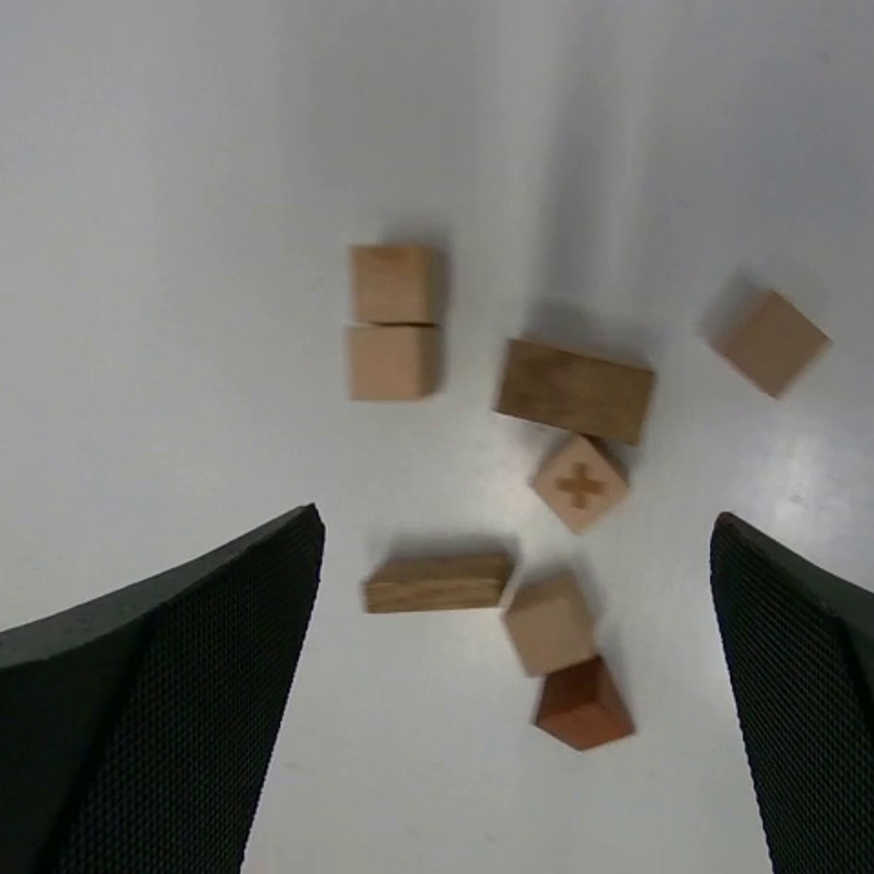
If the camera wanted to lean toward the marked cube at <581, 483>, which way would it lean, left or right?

Right.

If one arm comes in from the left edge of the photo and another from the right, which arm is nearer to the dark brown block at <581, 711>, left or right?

Right.

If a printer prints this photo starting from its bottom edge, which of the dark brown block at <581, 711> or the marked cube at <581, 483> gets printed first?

The dark brown block.

